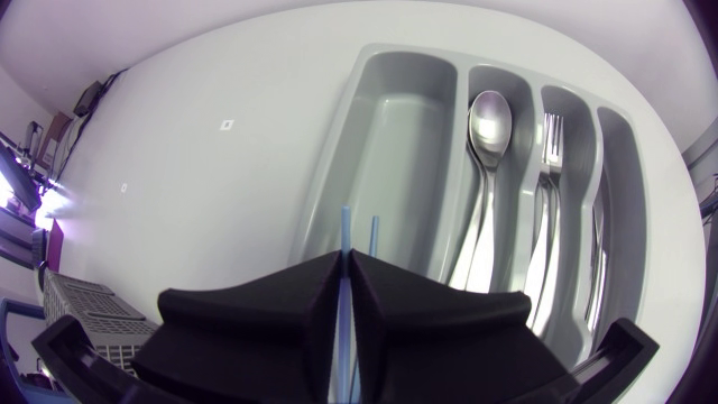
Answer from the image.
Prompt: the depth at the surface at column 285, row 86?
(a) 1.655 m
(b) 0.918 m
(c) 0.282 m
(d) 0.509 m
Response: c

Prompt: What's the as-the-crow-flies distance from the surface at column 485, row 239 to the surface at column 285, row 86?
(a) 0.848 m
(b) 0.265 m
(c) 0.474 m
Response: b

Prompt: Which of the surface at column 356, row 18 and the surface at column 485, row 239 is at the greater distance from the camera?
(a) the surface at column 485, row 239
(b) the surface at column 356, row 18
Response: b

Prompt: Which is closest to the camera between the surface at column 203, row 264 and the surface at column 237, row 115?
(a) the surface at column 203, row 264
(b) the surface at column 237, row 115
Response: a

